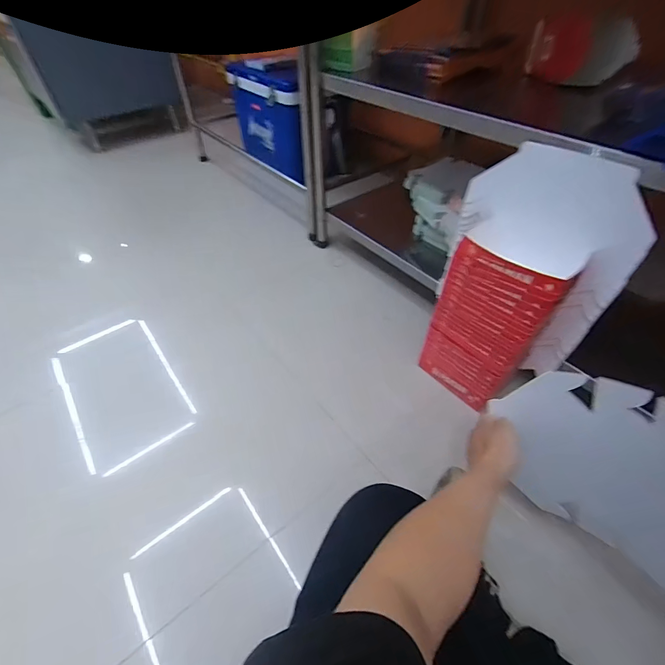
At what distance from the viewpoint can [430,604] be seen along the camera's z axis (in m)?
0.29

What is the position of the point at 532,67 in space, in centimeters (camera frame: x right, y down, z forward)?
(47.2, -62.3, 82.2)

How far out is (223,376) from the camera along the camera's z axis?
2.32 m

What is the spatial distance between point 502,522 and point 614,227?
20.91 inches

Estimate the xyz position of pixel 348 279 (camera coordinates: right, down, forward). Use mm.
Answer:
(56, -182, 1196)

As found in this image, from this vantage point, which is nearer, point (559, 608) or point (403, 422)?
point (559, 608)

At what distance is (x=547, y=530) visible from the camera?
23.18 inches

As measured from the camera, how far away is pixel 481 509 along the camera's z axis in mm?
424

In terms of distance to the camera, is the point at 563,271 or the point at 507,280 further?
the point at 563,271

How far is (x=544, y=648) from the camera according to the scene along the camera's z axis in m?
0.46

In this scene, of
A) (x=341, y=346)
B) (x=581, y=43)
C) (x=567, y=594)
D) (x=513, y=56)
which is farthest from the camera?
(x=341, y=346)

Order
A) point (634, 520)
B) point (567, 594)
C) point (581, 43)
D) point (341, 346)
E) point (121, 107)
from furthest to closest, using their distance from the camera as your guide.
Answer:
point (121, 107) > point (341, 346) > point (581, 43) > point (567, 594) > point (634, 520)

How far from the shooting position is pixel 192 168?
5.961 feet

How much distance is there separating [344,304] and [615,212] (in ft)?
2.64

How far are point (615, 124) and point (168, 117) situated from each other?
6.750ft

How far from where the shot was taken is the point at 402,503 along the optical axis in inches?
18.24

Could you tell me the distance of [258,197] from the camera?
1.69 metres

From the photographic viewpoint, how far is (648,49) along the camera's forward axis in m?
0.67

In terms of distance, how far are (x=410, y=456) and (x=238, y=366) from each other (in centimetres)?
145.1

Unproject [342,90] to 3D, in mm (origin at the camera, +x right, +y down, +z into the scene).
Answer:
(28, -696, 998)

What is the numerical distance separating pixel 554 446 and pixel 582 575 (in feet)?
0.74

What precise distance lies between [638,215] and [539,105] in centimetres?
54.0

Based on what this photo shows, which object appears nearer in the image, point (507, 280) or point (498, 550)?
point (507, 280)
